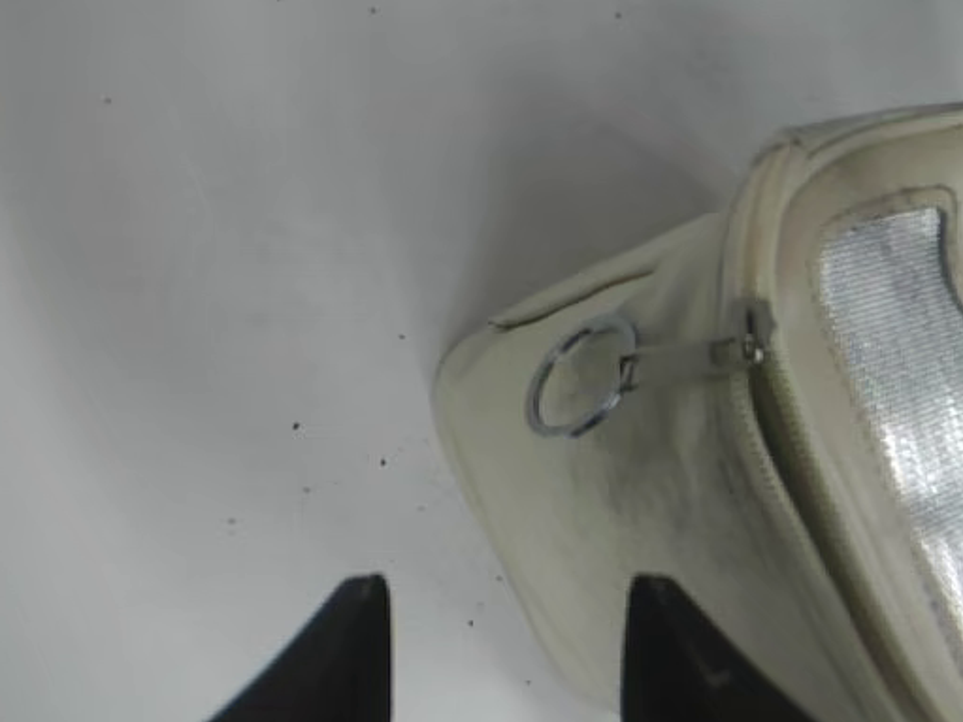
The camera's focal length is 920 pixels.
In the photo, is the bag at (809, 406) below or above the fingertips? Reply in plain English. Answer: In the photo, the bag at (809, 406) is above the fingertips.
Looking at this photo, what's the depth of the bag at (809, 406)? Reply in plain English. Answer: Close to 17.3 cm.
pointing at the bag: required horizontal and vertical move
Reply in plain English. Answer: Adjust 5.7 cm to the right and 1.2 cm up.
